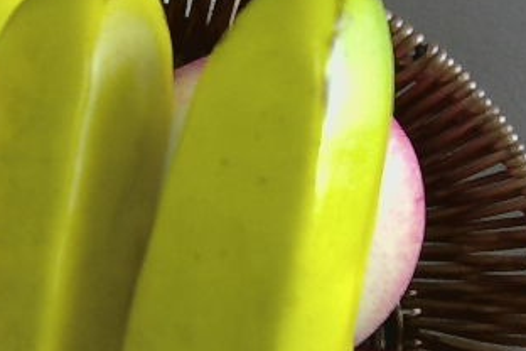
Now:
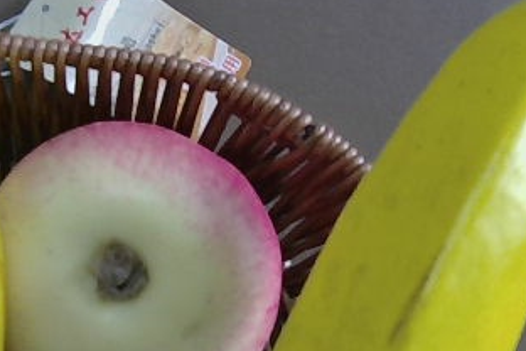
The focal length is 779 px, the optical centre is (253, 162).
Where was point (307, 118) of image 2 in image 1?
[419, 38]
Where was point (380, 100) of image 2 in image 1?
[476, 28]
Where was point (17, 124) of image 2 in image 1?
hidden
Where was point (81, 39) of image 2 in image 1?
out of view
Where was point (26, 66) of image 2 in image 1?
out of view
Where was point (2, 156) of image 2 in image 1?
hidden
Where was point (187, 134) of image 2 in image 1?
hidden
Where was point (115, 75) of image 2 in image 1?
out of view
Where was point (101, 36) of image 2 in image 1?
out of view
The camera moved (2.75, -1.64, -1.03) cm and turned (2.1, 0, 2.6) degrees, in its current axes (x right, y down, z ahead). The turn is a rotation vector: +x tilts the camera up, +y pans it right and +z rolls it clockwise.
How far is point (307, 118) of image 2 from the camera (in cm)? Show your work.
Match in image 1: (419, 38)
Lens distortion: small
Corrected for the turn = (419, 38) rotated by (-2.1, 0, -2.6) degrees = (413, 60)
Shift in x = 413 − 307 = 106 px
Pixels from centre = 413 − 253 = 160 px
Depth = (focal length × move right − pixels from centre × move ahead) ÷ shift = (779 × 2.75 − 160 × (-1.03)) ÷ 106 = (2142.25 − (-164.8)) ÷ 106 = 2307.05 ÷ 106 = 21.8 cm
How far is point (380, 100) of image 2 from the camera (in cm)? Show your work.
Match in image 1: (476, 28)
Lens distortion: small
Corrected for the turn = (476, 28) rotated by (-2.1, 0, -2.6) degrees = (469, 47)
Shift in x = 469 − 380 = 89 px
Pixels from centre = 469 − 253 = 216 px
Depth = (focal length × move right − pixels from centre × move ahead) ÷ shift = (779 × 2.75 − 216 × (-1.03)) ÷ 89 = (2142.25 − (-222.48)) ÷ 89 = 2364.73 ÷ 89 = 26.6 cm
